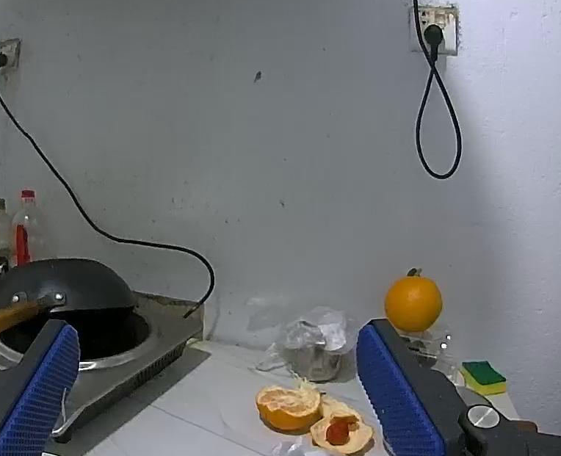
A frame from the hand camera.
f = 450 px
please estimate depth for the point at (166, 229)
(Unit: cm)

91.6 centimeters

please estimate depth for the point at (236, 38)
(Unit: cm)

83.0 centimeters

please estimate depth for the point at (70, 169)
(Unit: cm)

95.0 centimeters

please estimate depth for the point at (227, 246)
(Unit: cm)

89.2 centimeters

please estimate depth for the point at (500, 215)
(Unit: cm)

77.0 centimeters

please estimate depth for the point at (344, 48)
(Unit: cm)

79.0 centimeters

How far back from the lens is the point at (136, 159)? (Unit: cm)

91.0 centimeters

